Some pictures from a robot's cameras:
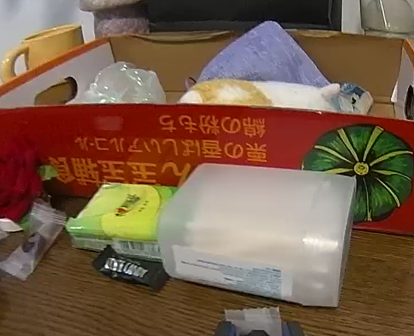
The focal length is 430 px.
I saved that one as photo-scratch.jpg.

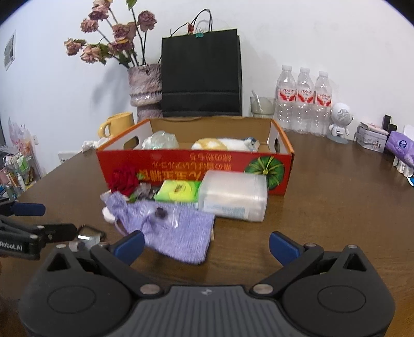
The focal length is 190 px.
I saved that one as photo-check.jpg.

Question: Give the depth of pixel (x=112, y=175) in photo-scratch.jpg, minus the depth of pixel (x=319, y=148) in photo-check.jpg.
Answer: -19.6 centimeters.

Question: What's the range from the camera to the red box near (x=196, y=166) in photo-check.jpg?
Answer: 28.2 centimeters.

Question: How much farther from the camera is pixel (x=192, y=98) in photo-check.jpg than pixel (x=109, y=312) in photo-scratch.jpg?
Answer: 36.3 centimeters.

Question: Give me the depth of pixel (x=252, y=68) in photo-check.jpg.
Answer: 55.3 centimeters.

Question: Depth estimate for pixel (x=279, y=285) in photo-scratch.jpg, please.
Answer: 17.5 centimeters.

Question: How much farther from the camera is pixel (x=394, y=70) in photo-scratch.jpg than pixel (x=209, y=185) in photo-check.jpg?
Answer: 13.8 centimeters.

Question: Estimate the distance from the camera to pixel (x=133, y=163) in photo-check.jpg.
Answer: 29.9 centimeters.

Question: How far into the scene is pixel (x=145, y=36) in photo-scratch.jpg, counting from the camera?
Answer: 46.1 centimeters.

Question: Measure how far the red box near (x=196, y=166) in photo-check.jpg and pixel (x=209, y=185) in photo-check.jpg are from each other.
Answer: 4.9 centimeters.

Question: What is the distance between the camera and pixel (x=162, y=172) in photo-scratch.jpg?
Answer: 25.3 centimeters.

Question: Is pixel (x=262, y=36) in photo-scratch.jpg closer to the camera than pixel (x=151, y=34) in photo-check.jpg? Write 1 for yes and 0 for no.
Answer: 1

